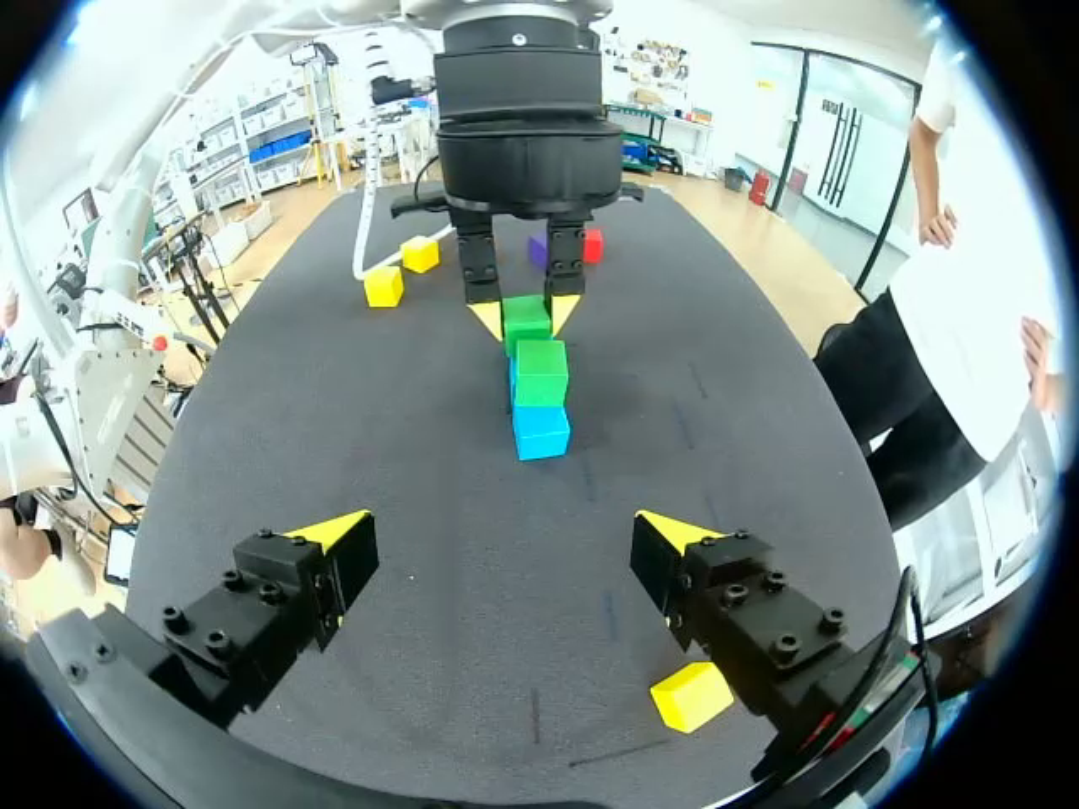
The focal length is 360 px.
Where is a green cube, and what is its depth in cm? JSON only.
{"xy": [542, 366], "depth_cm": 20.4}
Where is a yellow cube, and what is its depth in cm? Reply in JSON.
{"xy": [383, 285], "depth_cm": 31.7}
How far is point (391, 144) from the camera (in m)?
2.44
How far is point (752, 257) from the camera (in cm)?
206.2
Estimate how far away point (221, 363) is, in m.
0.29
